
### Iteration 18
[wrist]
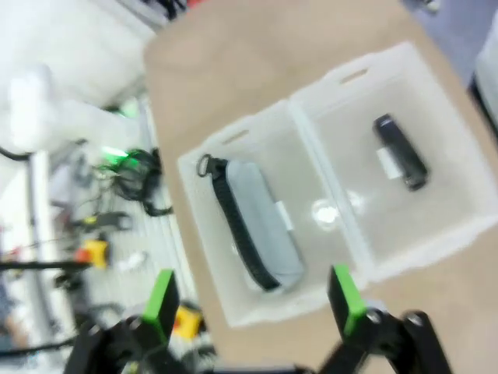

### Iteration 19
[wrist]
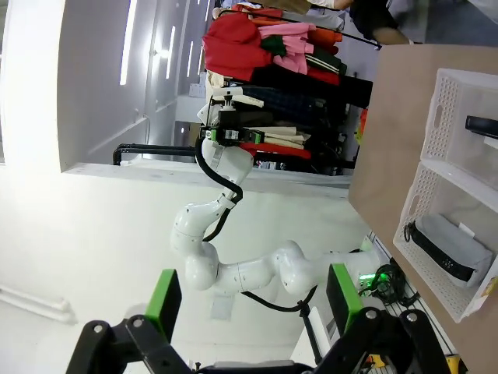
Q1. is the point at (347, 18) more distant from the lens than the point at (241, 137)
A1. Yes.

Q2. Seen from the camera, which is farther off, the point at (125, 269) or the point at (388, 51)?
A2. The point at (125, 269) is the farther one.

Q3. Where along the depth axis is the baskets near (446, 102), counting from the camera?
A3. The camera is 48.6 centimetres from the baskets near (446, 102).

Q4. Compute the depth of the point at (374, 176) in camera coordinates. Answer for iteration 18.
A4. Roughly 40.6 centimetres from the viewpoint.

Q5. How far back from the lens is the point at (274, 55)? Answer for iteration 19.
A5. Around 163.3 centimetres.

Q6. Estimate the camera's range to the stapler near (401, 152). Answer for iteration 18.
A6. That's 35.1 centimetres.

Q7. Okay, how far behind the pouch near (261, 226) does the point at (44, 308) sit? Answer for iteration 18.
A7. Around 34.4 centimetres deeper.

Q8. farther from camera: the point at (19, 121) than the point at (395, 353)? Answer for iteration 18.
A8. Yes.

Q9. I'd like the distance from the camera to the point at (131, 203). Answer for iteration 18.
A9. Around 77.9 centimetres.

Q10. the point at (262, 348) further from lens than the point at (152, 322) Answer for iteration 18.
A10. Yes.

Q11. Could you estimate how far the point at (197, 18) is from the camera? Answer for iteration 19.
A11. Depth: 512.5 centimetres.

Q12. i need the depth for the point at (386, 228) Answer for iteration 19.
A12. 77.1 centimetres, roughly.

